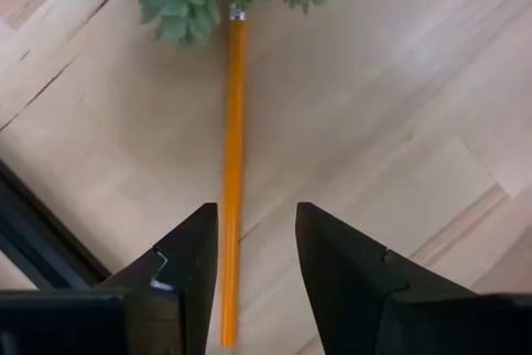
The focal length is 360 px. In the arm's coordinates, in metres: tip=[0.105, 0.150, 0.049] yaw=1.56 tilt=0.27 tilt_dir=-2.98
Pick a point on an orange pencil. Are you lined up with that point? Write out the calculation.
Orange pencil: pixel (237, 24)
Spot straight below the gripper: (260, 194)
Error right in the picture ≈ -0.010 m
Error up in the picture ≈ 0.073 m
Picture right, in the arm's axes = (cos(yaw), sin(yaw)) = (cos(1.56), sin(1.56)) = (0.011, 1.000)
Picture up, in the arm's axes = (-sin(yaw), cos(yaw)) = (-1.000, 0.011)
Move = error right * picture right + error up * picture up = -0.010 * (0.011, 1.000) + 0.073 * (-1.000, 0.011) = (-0.073, -0.009) m
Target = tip + move = (0.105, 0.150) + (-0.073, -0.009) = (0.032, 0.141) m
Length of the move = sqrt((-0.073)^2 + (-0.009)^2) = 0.074 m
Lined up (within 0.02 m)? 0.074 >= 0.02, so no
